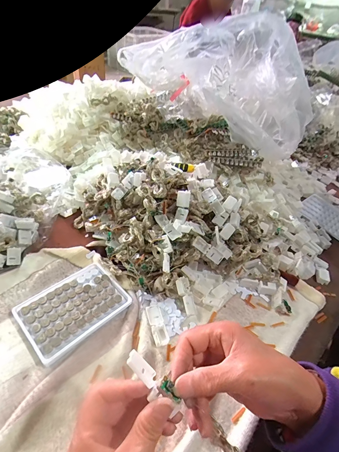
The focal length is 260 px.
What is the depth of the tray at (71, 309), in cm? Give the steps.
Edge pixels: (27, 339), (115, 280)
Physical span ≈ 14.6 cm
Span in the image = √((115 − 27)² + (339 − 280)²) = 106 px
Depth = focal length × physical span ÷ span in the image = 260 × 14.6 ÷ 106 = 35.8 cm
